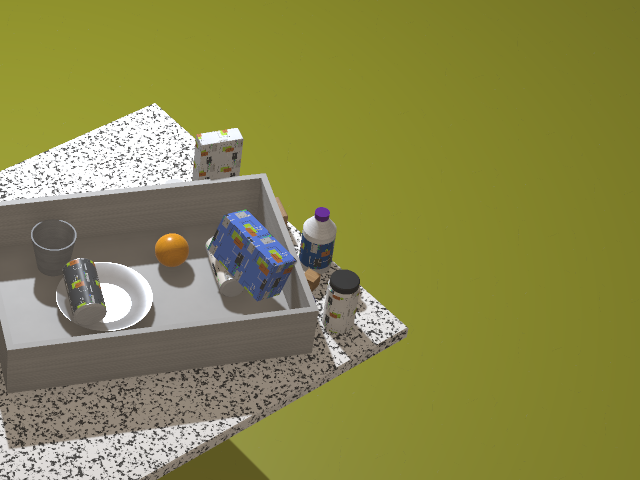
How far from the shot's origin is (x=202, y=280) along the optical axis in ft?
12.96

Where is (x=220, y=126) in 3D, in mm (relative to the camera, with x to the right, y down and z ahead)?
(-280, -319, 5499)

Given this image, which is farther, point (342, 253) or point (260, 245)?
point (342, 253)

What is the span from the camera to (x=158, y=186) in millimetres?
3966

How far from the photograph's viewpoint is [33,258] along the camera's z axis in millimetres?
3942

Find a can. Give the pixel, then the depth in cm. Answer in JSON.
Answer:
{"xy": [84, 291], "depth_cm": 377.0}

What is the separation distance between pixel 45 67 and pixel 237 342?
2.06 m

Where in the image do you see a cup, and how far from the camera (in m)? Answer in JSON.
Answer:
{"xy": [53, 245], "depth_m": 3.941}

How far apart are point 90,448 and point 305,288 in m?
0.53

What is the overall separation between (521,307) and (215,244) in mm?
1423

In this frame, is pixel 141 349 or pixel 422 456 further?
pixel 422 456

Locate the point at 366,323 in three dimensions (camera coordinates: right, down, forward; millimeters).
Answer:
(93, 168, 3920)

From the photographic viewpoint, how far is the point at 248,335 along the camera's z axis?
3755 millimetres

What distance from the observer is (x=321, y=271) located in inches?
157.58

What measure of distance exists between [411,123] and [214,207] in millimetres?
1656

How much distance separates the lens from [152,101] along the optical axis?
5.54 m

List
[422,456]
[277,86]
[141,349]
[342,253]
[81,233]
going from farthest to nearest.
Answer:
1. [277,86]
2. [342,253]
3. [422,456]
4. [81,233]
5. [141,349]

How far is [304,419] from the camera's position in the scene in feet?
15.57

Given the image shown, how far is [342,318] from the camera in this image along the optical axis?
3.85m
